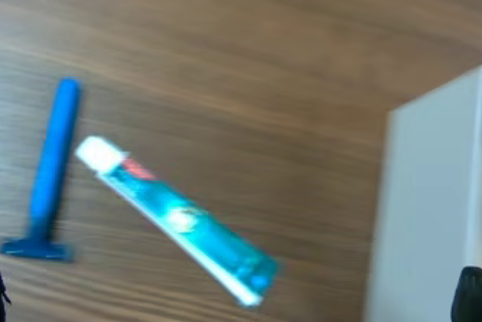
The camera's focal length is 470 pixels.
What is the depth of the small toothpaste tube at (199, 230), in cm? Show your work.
True size ≈ 14.5 cm
Edge pixels: (93, 136), (266, 289)
Size in the image = √((266 − 93)² + (289 − 136)²) = 231 px
Distance = focal length × true size / size in the image = 470 × 14.5 / 231 = 29.5 cm
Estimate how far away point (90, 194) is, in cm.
29.7
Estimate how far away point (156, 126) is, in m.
0.316
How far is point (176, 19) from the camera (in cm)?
33.9
